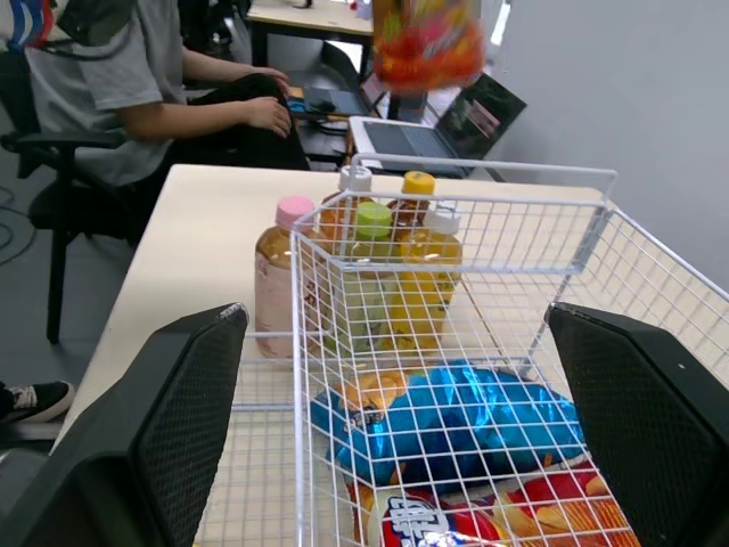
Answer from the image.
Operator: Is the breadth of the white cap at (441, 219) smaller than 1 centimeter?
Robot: nope
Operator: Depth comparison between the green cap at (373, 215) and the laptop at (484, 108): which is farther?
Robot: That's the laptop.
